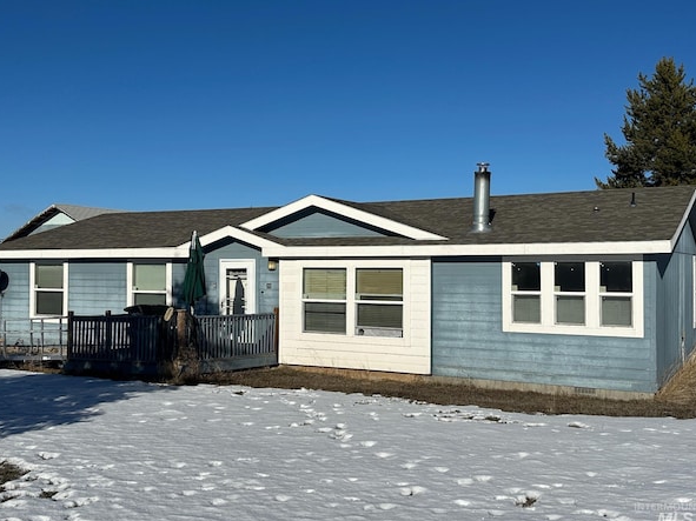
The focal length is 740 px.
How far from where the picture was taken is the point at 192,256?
1618cm

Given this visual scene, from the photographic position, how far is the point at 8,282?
67.4 ft

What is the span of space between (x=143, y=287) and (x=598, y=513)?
1494 cm

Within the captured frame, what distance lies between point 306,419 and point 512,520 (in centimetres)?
502

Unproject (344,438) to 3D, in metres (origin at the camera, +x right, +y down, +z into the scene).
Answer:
(-0.04, 2.24, 9.25)

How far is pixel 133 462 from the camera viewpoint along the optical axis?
25.7 ft

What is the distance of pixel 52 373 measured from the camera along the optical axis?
1563 centimetres

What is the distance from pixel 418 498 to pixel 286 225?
463 inches

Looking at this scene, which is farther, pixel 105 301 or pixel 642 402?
pixel 105 301

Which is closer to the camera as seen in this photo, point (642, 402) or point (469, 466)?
point (469, 466)

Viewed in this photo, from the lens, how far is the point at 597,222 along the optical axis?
14.5 meters

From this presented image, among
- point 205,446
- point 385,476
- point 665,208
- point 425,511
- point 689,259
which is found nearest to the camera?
point 425,511

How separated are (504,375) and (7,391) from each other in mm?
9187

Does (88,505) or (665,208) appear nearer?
(88,505)

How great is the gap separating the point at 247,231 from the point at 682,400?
32.1 feet

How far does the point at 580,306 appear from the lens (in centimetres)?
1373

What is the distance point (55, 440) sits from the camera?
892 centimetres

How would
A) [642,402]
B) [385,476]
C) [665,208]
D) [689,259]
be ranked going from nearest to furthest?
[385,476], [642,402], [665,208], [689,259]

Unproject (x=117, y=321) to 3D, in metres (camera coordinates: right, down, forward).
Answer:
(-4.79, 1.27, 15.22)

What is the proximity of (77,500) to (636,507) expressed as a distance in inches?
190

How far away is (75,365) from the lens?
1556cm

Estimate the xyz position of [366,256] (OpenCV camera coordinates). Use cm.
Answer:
(40, -8, 1573)

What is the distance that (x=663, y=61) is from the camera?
37.4 metres
